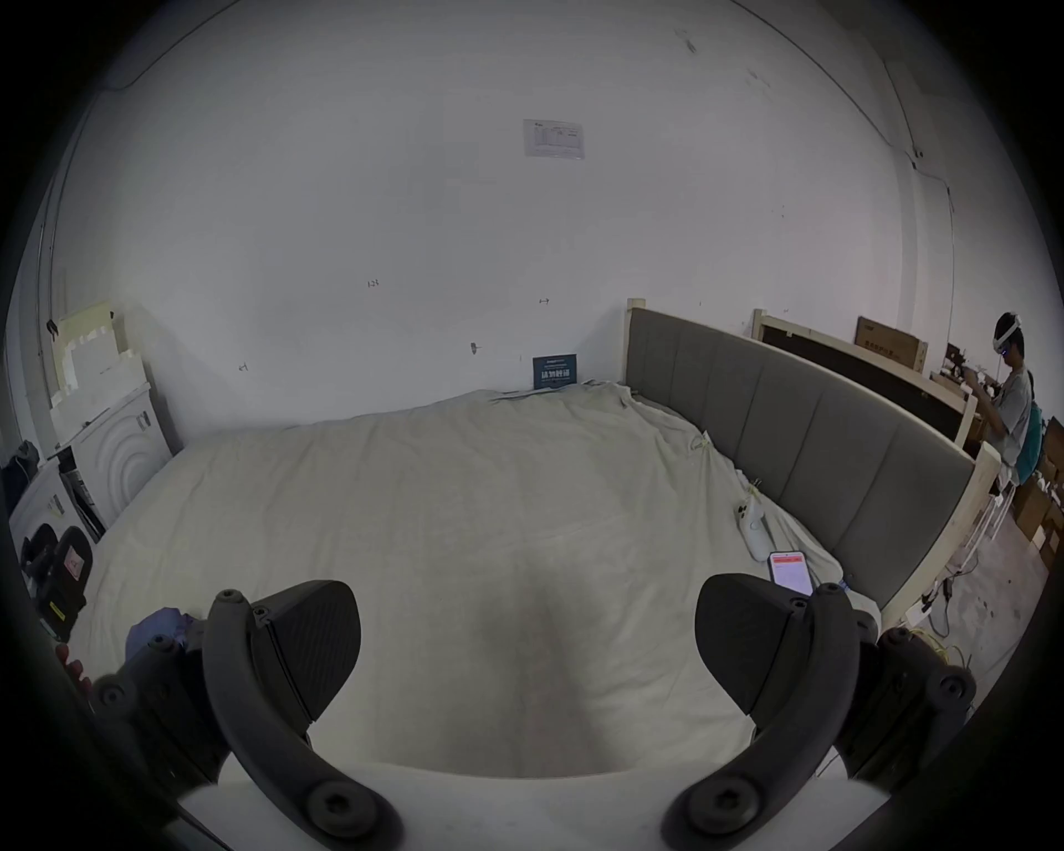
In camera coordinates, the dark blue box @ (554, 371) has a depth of 122.9 cm.
